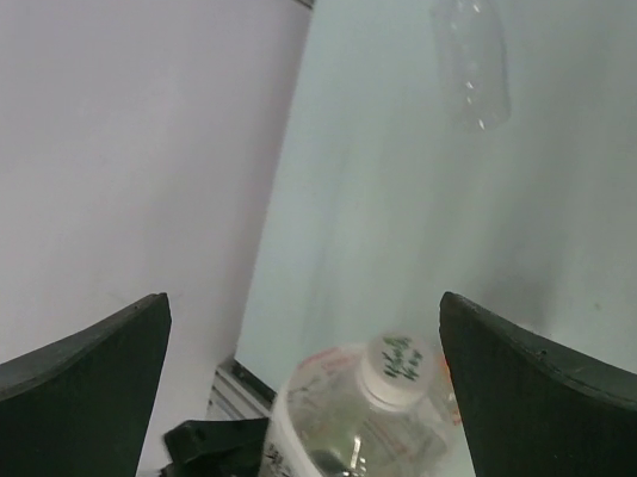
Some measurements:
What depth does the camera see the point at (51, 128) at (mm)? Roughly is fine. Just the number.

690

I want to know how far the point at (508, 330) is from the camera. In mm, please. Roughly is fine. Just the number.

109

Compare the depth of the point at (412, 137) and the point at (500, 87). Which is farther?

point at (412, 137)

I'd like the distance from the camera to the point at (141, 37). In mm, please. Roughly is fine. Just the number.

746

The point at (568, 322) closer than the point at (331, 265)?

Yes.

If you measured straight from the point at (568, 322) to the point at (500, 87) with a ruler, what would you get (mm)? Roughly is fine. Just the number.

252

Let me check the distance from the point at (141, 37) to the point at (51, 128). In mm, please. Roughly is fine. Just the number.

203

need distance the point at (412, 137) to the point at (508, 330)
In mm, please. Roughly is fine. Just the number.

509

